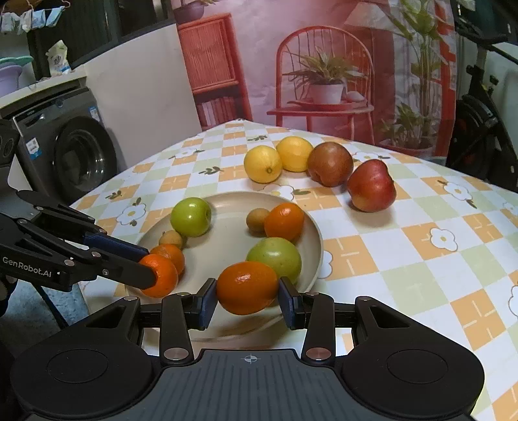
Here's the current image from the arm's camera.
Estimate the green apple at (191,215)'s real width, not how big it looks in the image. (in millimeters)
47 mm
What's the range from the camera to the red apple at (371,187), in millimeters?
240 mm
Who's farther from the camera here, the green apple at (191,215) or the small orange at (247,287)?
The green apple
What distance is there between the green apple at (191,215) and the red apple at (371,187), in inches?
8 in
